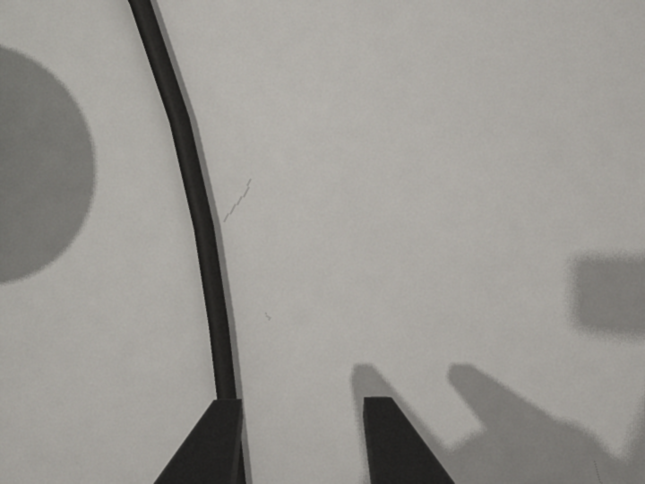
Operator: Is the surface at <444, 72> less than 80 mm out from the lens? Reply YES or NO.
Robot: NO
Operator: Camera-to-surface at <368, 143> range?
Robot: Measured from the camera, the surface at <368, 143> is 193 mm away.
Operator: depth of the surface at <505, 17>
Robot: In this image, the depth of the surface at <505, 17> is roughly 187 mm.
Operator: Depth to the surface at <614, 371>, please.
Robot: The surface at <614, 371> lies at roughly 196 mm from the camera.
Operator: Depth estimate for the surface at <113, 167>, please.
Robot: Looking through the camera, the surface at <113, 167> is about 198 mm away.
Operator: Distance of the surface at <607, 225> relative to the surface at <162, 319>?
Robot: The actual distance between the surface at <162, 319> and the surface at <607, 225> is close to 156 mm.
